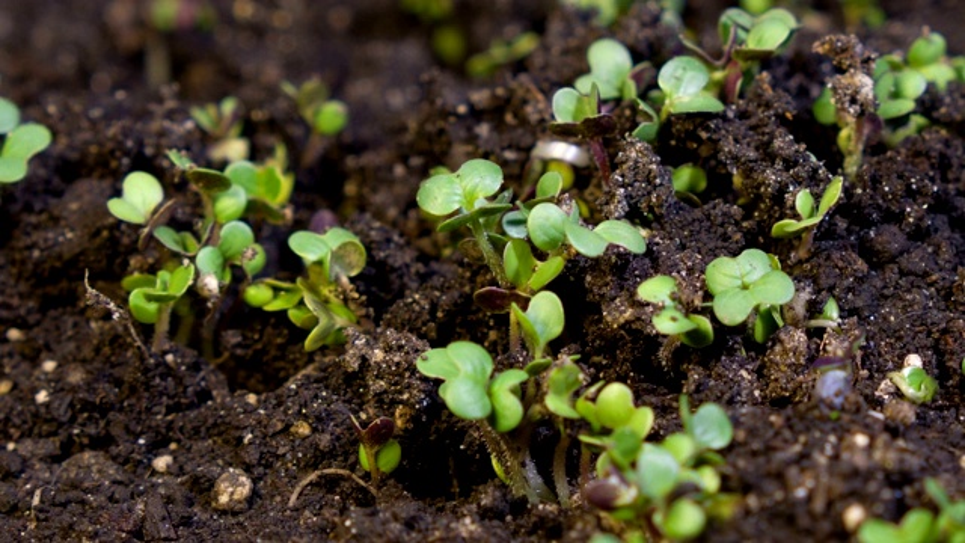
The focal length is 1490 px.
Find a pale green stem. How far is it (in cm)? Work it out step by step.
Location: (489, 254)
Edge pixels: (472, 220), (507, 287)
Size in the image = sqrt((507 - 472)^2 + (287 - 220)^2) = 76 px
Real size: about 1.1 cm
Depth = focal length * real size / size in the image = 1490 * 1.1 / 76 = 21.6 cm
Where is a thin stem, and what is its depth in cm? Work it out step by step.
Location: (516, 465)
Edge pixels: (481, 421), (543, 500)
Size in the image = sqrt((543 - 481)^2 + (500 - 421)^2) = 100 px
Real size: about 1.3 cm
Depth = focal length * real size / size in the image = 1490 * 1.3 / 100 = 19.4 cm
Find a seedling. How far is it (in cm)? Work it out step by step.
Location: (486, 408)
Edge pixels: (448, 346), (543, 496)
Size in the image = sqrt((543 - 448)^2 + (496 - 346)^2) = 178 px
Real size: about 2.2 cm
Depth = focal length * real size / size in the image = 1490 * 2.2 / 178 = 18.4 cm
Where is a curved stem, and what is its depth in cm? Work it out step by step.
Location: (561, 468)
Edge pixels: (561, 424), (563, 506)
Size in the image = sqrt((563 - 561)^2 + (506 - 424)^2) = 82 px
Real size: about 1.1 cm
Depth = focal length * real size / size in the image = 1490 * 1.1 / 82 = 20.0 cm
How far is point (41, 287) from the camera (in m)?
0.246
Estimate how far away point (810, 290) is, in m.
0.209
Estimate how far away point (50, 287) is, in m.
0.245
